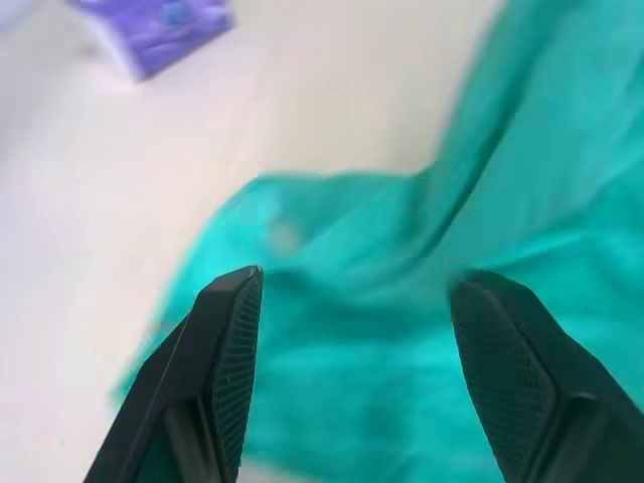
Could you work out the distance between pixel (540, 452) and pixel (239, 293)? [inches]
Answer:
2
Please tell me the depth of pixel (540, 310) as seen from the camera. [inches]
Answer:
3
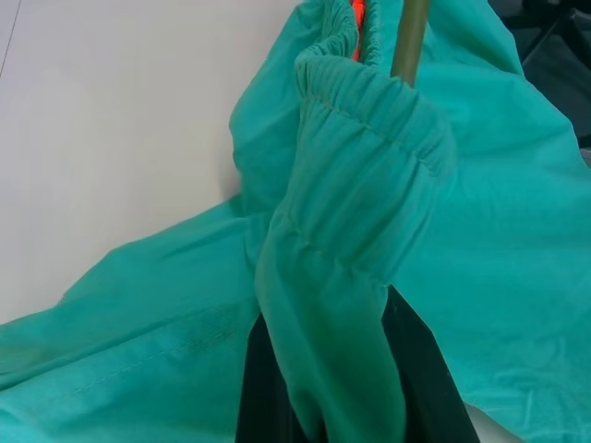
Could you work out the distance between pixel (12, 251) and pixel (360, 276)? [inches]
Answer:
9
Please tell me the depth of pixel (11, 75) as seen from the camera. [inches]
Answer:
12
